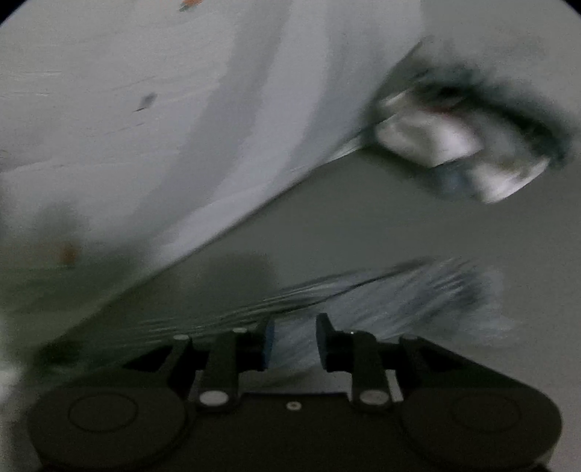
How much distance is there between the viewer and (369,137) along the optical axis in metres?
0.558

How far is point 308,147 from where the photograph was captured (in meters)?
0.467

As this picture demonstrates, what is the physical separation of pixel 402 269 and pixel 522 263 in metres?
0.159

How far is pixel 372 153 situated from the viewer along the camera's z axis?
54.2 centimetres

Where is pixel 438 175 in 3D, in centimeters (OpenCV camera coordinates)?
(23.4, -9.8, 38.0)

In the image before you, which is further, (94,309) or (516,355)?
(94,309)

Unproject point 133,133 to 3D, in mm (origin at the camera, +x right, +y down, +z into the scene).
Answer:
(-202, -134, 291)

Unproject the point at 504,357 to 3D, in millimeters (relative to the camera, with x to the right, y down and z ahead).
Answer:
(200, 110, 175)

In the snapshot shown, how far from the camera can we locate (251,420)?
1.82 inches

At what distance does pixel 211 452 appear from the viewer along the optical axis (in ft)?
0.119

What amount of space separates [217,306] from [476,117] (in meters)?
0.464

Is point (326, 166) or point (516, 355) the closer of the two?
point (516, 355)

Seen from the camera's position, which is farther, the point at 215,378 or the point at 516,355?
the point at 516,355

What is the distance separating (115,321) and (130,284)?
77 millimetres

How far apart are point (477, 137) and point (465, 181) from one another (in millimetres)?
76

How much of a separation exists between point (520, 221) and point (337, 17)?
38.9 cm

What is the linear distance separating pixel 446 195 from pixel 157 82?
440 millimetres

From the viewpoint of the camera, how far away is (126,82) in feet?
0.820

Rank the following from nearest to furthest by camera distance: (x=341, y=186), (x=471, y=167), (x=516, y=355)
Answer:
(x=516, y=355) → (x=471, y=167) → (x=341, y=186)

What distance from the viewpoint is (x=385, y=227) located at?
365 millimetres

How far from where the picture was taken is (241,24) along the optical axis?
0.265m

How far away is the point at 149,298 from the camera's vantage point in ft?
1.344

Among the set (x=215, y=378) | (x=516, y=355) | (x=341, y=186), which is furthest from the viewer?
(x=341, y=186)
